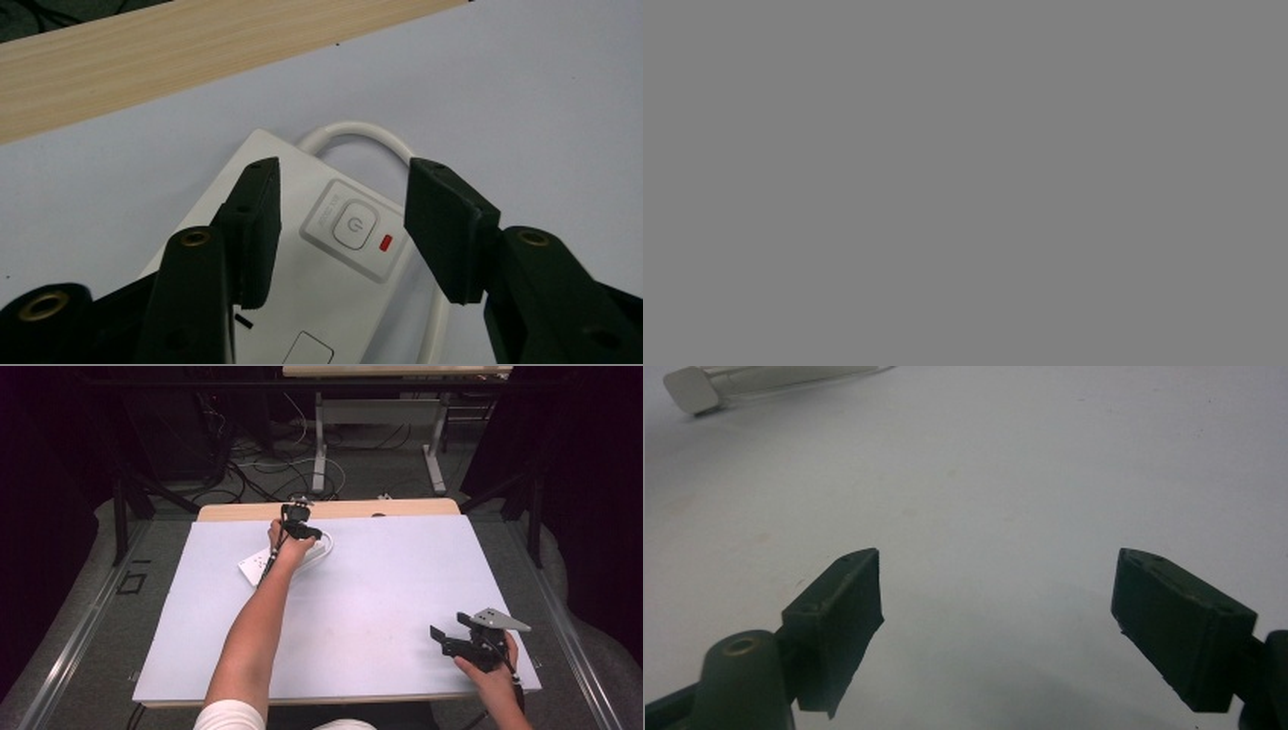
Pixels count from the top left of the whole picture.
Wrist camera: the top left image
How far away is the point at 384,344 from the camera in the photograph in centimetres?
13.5

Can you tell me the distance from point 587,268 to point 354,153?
0.12m

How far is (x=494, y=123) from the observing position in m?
0.18

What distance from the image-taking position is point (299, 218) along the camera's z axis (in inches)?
5.24

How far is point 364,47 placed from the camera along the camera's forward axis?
0.656 feet

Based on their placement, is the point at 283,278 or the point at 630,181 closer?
the point at 283,278

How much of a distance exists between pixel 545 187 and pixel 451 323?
0.284 feet

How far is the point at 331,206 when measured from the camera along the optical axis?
134 millimetres

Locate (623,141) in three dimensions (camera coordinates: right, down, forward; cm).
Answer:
(16.5, -2.2, 17.9)

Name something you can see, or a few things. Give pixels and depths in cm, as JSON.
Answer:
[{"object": "small red light", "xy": [384, 243], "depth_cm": 12.9}, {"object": "power button", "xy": [352, 225], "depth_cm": 13.1}]

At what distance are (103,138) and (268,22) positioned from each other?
13.3 cm

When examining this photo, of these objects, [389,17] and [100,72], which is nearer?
[100,72]

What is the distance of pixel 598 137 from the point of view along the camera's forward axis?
0.588 ft

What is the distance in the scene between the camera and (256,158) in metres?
0.14

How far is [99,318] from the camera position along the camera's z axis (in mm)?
63

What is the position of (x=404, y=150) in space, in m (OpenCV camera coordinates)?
(0.041, -0.016, 0.166)

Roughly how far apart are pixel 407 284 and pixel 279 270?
5.8 centimetres
